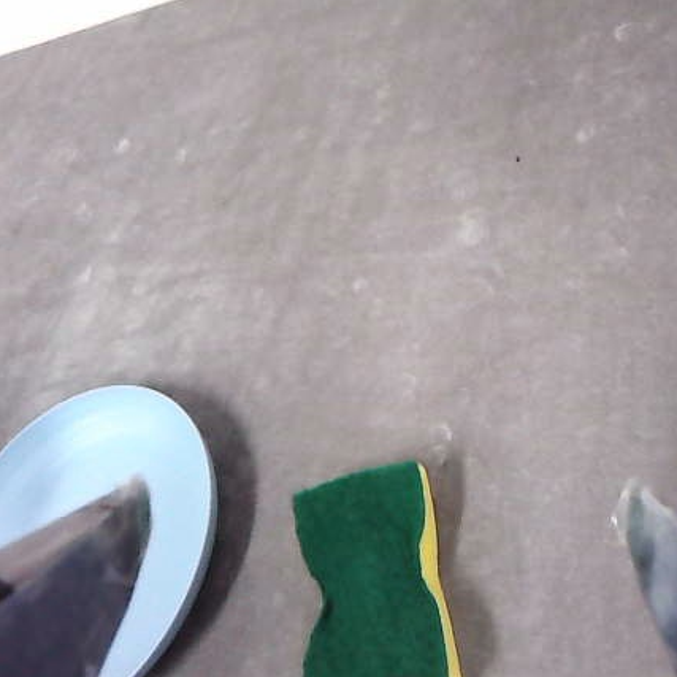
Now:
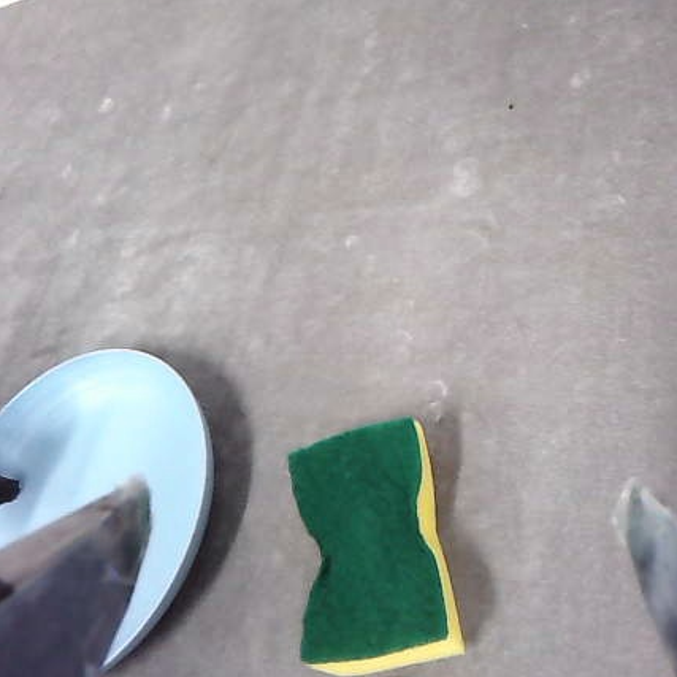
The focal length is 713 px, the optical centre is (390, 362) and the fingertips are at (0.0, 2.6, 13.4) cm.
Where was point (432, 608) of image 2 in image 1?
[433, 654]
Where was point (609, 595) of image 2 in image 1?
[610, 645]
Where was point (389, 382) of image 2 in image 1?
[394, 425]
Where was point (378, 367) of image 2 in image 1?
[383, 409]
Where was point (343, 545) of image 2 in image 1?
[345, 588]
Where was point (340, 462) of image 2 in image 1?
[343, 503]
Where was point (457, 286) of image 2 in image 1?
[462, 331]
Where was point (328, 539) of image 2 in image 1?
[330, 582]
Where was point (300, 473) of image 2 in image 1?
[304, 513]
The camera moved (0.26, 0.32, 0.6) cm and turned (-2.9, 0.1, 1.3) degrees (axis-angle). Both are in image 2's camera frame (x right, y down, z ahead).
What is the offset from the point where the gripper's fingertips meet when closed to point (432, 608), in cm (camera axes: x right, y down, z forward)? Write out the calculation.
Same point in image 1: (433, 654)
Lens distortion: small
Corrected for the turn = (433, 654) rotated by (2.9, -0.1, -1.3) degrees = (437, 612)
Shift in x = 437 - 432 = 5 px, too small to triangulate
Estimated depth: about 28.8 cm
Right of the camera = (x - centre x) * depth / focal length = (432 - 390) * 28.8 / 713 = 1.7 cm
Down from the camera = (y - centre y) * depth / focal length = (608 - 362) * 28.8 / 713 = 9.9 cm
Offset = (right, down, depth) - fingertips = (1.7, 9.9, 28.8) - (0.0, 2.6, 13.4) = (1.7, 7.3, 15.4) cm
Between the fingers? no
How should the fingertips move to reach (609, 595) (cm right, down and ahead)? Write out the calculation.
Same point in image 1: (610, 645)
Lens distortion: small
Corrected for the turn = (610, 645) rotated by (2.9, -0.1, -1.3) degrees = (610, 599)
Shift in y = 599 - 595 = 4 px, too small to triangulate
Estimated depth: about 29.3 cm
Right of the camera = (x - centre x) * depth / focal length = (609 - 390) * 29.3 / 713 = 9.0 cm
Down from the camera = (y - centre y) * depth / focal length = (595 - 362) * 29.3 / 713 = 9.6 cm
Offset = (right, down, depth) - fingertips = (9.0, 9.6, 29.3) - (0.0, 2.6, 13.4) = (9.0, 7.0, 15.9) cm
Between the fingers? no
